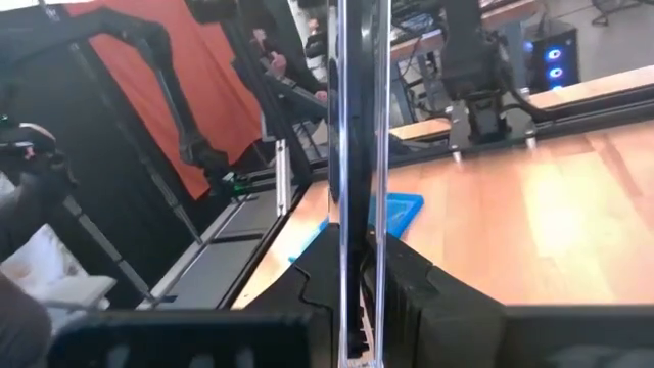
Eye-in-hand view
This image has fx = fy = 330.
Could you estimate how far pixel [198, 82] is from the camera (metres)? 2.33
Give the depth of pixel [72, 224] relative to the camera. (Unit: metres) 1.63
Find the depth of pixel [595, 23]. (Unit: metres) 3.07
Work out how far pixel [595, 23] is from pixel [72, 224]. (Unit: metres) 4.41
